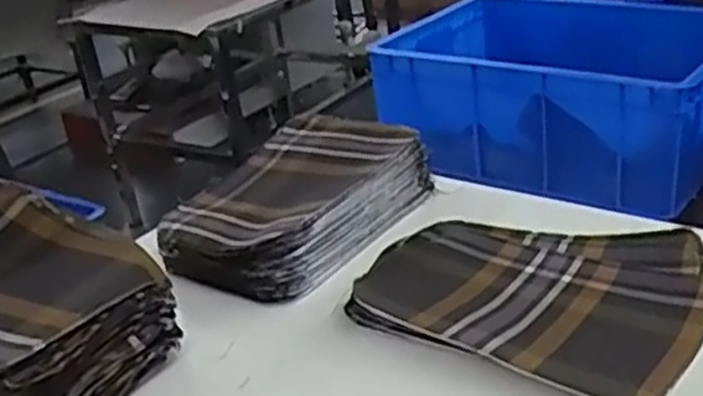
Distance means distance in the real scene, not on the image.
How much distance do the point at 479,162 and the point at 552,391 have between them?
879 mm

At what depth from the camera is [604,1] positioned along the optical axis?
4.889 ft

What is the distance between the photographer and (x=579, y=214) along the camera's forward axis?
0.648 m

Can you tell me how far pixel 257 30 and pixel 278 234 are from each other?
95.34 inches

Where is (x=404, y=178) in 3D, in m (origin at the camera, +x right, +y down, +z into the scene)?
(0.042, -0.016, 0.657)

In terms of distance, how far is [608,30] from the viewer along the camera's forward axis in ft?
4.905

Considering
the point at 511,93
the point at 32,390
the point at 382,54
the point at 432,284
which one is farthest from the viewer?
the point at 382,54

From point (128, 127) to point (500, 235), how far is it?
2353mm

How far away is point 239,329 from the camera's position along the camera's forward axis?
557mm

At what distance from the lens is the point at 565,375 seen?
0.449 m

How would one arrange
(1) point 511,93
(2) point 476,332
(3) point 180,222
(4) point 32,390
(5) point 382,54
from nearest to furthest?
(4) point 32,390
(2) point 476,332
(3) point 180,222
(1) point 511,93
(5) point 382,54

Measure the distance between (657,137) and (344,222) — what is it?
641 millimetres

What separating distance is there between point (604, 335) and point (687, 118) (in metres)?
0.690

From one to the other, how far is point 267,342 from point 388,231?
149 millimetres

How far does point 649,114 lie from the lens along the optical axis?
1076 millimetres

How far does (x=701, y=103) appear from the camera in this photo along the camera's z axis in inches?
43.09

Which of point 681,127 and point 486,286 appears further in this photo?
point 681,127

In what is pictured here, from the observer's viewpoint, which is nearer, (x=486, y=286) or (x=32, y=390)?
(x=32, y=390)

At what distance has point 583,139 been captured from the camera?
3.811ft

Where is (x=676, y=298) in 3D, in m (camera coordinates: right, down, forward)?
(0.196, 0.061, 0.496)

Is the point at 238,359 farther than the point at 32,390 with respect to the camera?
Yes

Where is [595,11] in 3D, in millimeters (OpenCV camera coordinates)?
(442, -336, 1495)

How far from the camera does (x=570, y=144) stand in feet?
3.867
